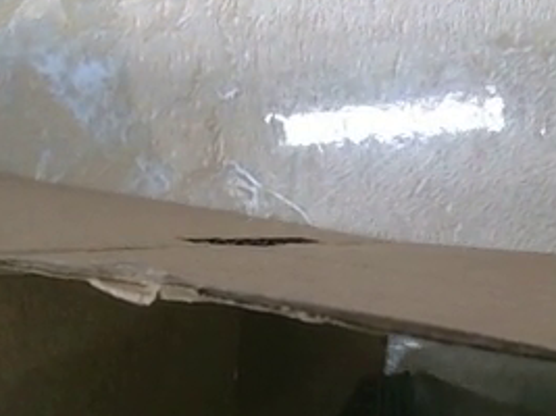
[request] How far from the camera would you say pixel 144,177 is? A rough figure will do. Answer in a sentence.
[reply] The scene depth at pixel 144,177 is 18 centimeters.
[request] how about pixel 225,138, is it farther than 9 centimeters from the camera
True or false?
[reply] True
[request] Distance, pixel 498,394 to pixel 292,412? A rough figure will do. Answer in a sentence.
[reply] Measured in 3D, the distance from pixel 498,394 to pixel 292,412 is 4 centimeters.
